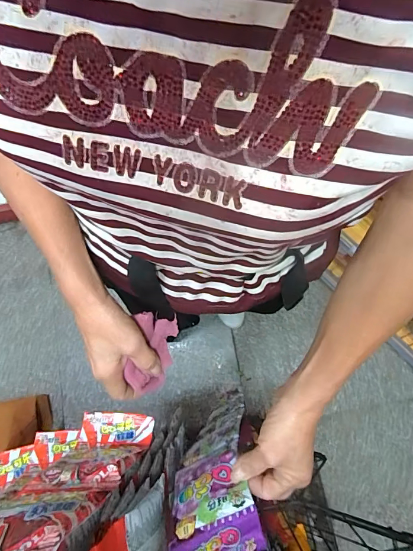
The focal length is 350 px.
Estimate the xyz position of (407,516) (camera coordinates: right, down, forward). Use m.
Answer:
(0.631, 0.756, 1.104)

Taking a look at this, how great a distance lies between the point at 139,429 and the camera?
45.3 cm

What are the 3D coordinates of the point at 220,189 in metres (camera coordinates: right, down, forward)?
(0.007, -0.046, 0.190)

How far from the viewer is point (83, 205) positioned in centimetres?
25.4

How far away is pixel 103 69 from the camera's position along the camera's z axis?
16.9 centimetres

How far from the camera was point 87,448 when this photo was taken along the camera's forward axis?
438 millimetres

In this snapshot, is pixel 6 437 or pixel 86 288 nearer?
pixel 86 288

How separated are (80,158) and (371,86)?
0.148m

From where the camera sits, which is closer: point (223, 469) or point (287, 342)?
point (223, 469)

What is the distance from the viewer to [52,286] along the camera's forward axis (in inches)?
49.95

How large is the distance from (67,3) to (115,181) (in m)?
0.081

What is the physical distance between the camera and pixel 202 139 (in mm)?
179

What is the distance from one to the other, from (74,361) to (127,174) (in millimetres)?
1160

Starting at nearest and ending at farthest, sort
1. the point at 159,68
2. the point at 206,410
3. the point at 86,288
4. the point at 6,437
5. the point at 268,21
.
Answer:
the point at 268,21
the point at 159,68
the point at 86,288
the point at 6,437
the point at 206,410

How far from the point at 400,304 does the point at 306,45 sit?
21.2 centimetres

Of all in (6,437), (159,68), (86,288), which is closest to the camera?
(159,68)

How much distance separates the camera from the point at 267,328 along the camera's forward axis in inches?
48.40

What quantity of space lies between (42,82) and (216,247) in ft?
0.448

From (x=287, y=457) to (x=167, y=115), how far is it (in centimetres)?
32.1

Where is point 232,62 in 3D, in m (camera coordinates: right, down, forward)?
(0.011, -0.092, 0.152)

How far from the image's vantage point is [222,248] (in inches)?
9.72

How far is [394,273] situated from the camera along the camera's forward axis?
0.922 feet

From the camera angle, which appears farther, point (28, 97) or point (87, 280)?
point (87, 280)
